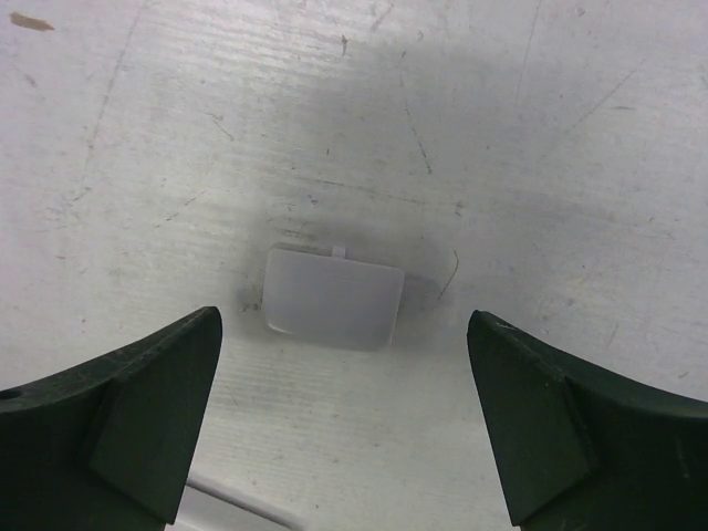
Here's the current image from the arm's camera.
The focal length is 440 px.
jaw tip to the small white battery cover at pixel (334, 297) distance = 0.6 inches
